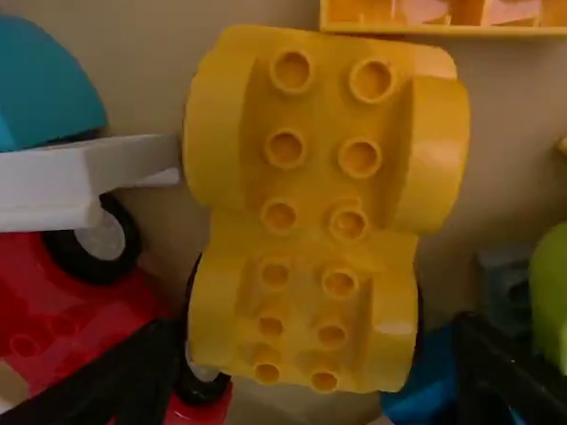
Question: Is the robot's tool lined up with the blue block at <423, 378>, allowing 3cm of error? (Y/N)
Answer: N

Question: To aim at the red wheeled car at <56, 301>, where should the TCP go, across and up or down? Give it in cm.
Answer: left 7.1 and up 0.2

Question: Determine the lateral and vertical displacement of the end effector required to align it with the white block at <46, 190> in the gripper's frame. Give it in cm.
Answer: left 5.5 and up 4.1

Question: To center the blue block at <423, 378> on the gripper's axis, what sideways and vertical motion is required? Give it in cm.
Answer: right 3.3 and down 2.5

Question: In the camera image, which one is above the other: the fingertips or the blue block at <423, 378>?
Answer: the fingertips

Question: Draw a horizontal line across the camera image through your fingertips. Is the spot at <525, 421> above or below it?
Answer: below

